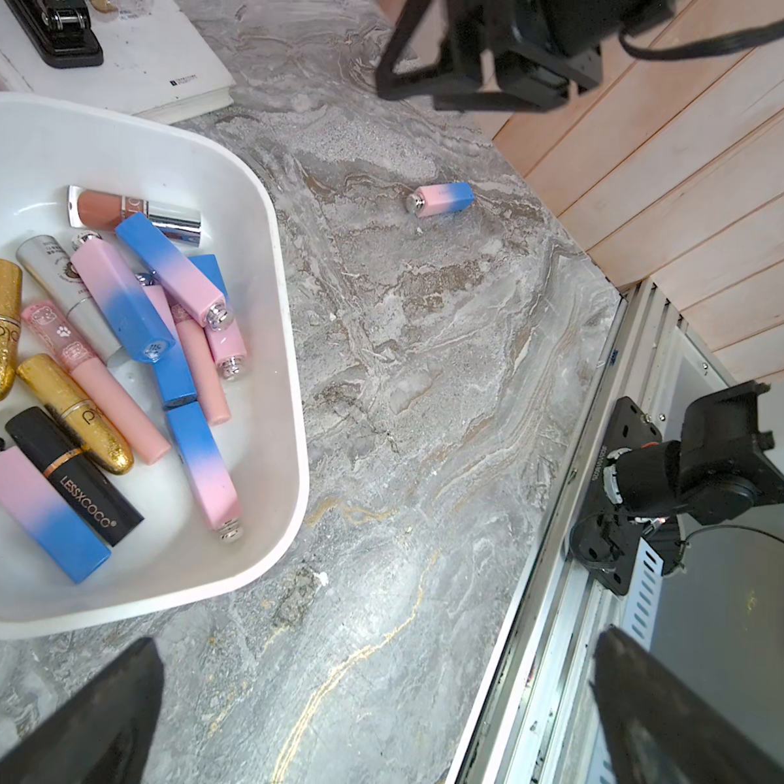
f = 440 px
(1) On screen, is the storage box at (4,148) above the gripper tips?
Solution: Yes.
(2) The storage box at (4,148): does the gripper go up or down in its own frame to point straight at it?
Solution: Move the gripper up.
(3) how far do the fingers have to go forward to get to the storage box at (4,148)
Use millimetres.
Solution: The storage box at (4,148) is 198 millimetres ahead.
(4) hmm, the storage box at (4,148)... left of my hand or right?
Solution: Left.
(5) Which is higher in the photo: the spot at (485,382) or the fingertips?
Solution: The spot at (485,382) is higher in the photo.
